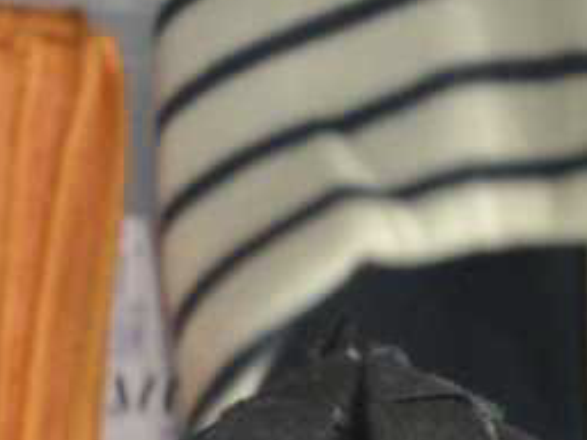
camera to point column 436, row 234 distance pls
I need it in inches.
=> 10.8 inches
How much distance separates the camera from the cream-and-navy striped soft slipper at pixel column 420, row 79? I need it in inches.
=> 11.2 inches
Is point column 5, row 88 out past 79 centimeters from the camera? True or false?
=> False
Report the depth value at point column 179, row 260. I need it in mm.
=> 308 millimeters
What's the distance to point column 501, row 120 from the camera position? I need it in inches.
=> 11.0 inches
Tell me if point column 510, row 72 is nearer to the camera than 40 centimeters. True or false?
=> True
